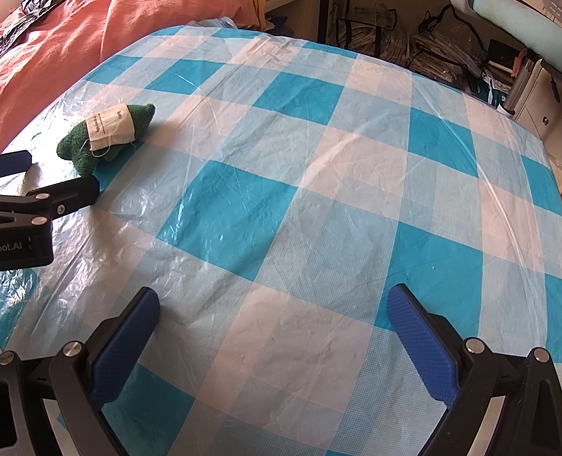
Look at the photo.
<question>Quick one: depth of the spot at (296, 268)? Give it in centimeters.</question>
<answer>12.0 cm</answer>
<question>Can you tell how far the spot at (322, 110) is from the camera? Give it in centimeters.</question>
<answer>17.8 cm</answer>
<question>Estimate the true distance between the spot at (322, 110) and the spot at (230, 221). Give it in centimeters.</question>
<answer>10.5 cm</answer>
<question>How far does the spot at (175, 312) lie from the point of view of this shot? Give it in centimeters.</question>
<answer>10.8 cm</answer>
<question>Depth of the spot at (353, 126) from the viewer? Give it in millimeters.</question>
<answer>170 mm</answer>
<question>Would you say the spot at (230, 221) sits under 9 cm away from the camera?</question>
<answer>no</answer>
